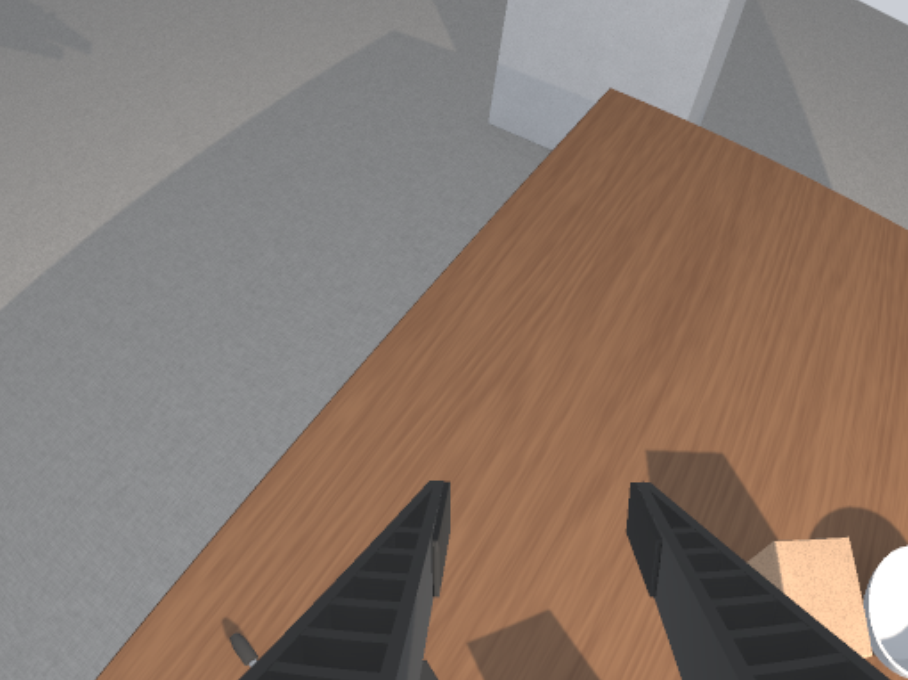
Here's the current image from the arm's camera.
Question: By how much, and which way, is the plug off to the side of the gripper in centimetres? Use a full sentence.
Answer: The horizontal offset in the image from the tool tip to the plug is 17.9cm to the left.

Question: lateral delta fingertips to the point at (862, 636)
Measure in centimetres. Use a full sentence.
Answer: The lateral shift required before the jaws line up with the point at (862, 636) is 23.7cm to the right.

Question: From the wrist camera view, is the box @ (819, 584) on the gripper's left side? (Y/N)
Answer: N.

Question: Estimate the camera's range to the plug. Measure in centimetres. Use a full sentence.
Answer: The picture puts the plug at a depth of 37.9cm.

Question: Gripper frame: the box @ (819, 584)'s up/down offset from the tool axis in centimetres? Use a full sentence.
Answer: In tool coordinates, the vertical delta from the gripper's pointing axis to the box @ (819, 584) is 17.3cm down.

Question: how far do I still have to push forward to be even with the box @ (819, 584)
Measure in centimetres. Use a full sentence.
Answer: Depth-wise, along the approach, the box @ (819, 584) lies in front of the fingers by 21.7cm.

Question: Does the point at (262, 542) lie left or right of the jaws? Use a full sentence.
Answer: Compared with the jaws, the point at (262, 542) is off to the left.

